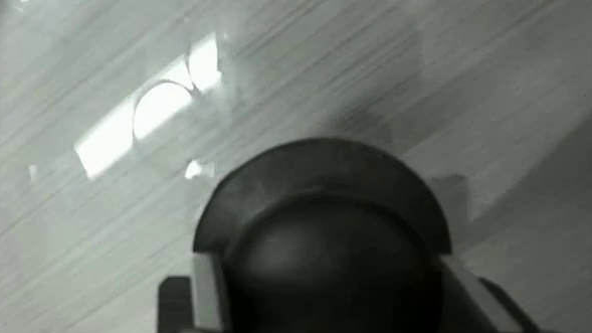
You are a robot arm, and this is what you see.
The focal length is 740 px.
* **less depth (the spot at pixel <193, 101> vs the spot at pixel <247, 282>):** spot at pixel <247, 282>
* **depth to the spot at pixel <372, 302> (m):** 0.155
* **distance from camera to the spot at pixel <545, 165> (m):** 0.251
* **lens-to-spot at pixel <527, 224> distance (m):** 0.259
